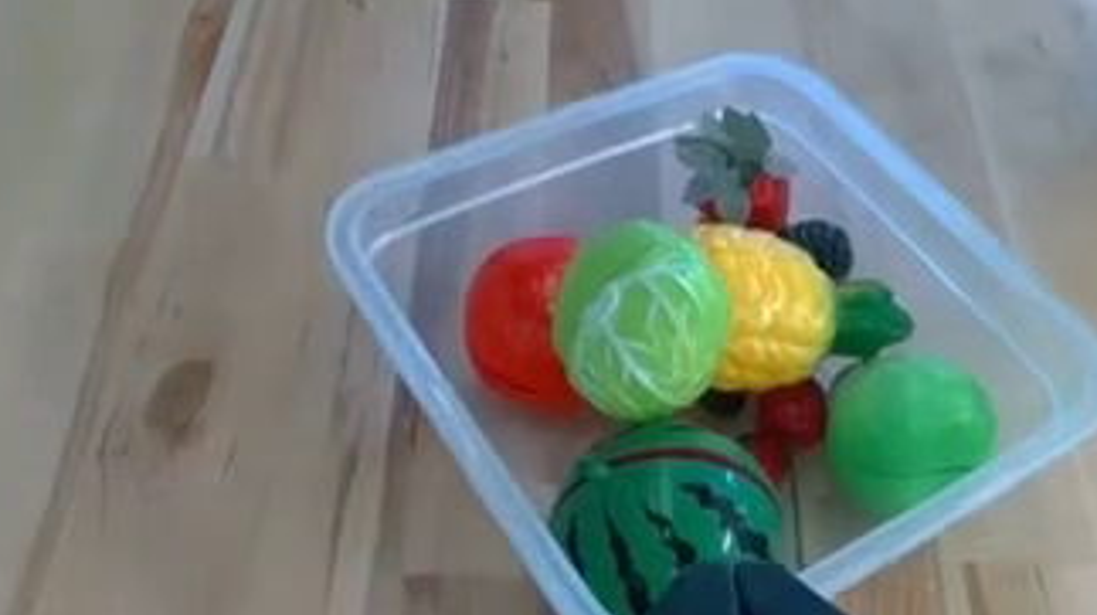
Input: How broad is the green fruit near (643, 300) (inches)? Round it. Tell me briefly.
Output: Around 2 inches, I'd say.
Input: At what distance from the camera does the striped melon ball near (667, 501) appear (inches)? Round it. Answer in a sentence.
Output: Its depth is about 11 inches.
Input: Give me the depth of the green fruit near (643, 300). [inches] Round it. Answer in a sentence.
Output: The depth is 11 inches.
